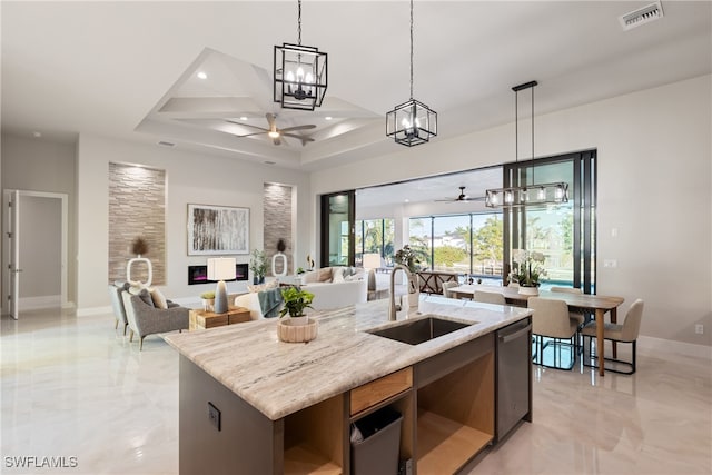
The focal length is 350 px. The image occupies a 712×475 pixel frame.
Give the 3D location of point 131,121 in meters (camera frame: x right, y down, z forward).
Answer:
(-3.68, -1.90, 5.67)

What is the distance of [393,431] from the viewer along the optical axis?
149cm

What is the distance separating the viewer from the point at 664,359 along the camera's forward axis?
3998 millimetres

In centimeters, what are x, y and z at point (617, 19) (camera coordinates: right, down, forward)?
(231, -192, 305)

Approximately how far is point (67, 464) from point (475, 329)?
265cm

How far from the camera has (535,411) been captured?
280 centimetres

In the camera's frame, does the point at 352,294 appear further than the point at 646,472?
Yes

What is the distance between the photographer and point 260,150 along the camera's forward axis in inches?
312

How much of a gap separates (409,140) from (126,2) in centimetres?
262

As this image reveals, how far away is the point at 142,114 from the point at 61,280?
4.40 metres

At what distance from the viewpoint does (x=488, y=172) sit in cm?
805

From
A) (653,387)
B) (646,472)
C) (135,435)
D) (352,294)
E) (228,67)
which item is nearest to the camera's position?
(646,472)

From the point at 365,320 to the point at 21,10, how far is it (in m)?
3.90

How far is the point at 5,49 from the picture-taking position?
139 inches

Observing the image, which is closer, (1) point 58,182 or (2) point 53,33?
(2) point 53,33

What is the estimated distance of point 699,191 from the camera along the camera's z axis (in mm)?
4117

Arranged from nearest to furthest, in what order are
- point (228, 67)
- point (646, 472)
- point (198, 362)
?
point (198, 362) < point (646, 472) < point (228, 67)

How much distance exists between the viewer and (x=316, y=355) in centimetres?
155

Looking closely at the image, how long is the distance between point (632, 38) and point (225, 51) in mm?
4017

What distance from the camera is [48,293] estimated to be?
731 cm

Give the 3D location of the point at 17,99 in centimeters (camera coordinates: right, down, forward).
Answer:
(-469, -191, 479)

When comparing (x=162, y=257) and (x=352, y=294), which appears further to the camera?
(x=162, y=257)

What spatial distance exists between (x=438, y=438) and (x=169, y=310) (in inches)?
148
